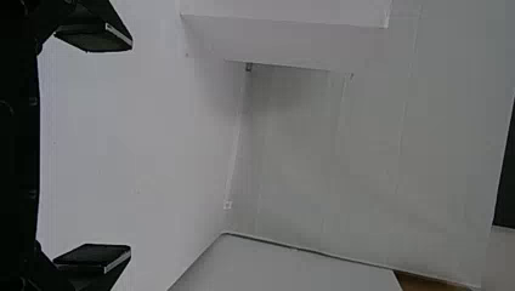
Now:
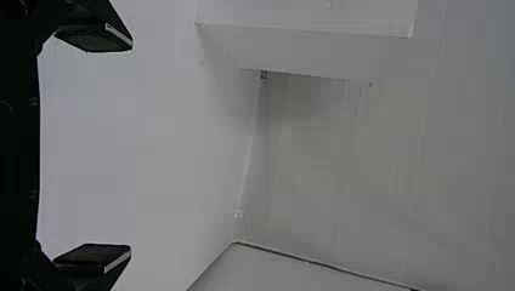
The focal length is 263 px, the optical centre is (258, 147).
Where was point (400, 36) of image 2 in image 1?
[378, 27]
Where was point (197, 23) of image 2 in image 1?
[182, 14]
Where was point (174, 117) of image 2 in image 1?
[161, 107]
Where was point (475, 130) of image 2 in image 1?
[451, 118]
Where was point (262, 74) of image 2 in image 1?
[247, 66]
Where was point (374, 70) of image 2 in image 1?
[355, 60]
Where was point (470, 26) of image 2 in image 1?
[446, 18]
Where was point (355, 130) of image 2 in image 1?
[339, 120]
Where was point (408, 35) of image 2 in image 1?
[385, 26]
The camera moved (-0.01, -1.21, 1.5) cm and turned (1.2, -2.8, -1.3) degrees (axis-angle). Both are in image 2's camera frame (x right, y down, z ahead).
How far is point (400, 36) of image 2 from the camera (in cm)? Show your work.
In image 1: (378, 27)
Lens distortion: small
With the camera's turn undone = (378, 27) rotated by (-1.2, 2.8, 1.3) degrees = (395, 34)
Disparity in x = 395 - 400 = -5 px, too small to triangulate
Estimated depth ~ 42.9 cm
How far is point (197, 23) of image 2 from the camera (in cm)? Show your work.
In image 1: (182, 14)
Lens distortion: small
With the camera's turn undone = (182, 14) rotated by (-1.2, 2.8, 1.3) degrees = (199, 21)
Disparity in x = 199 - 197 = 2 px, too small to triangulate
Estimated depth ~ 52.1 cm
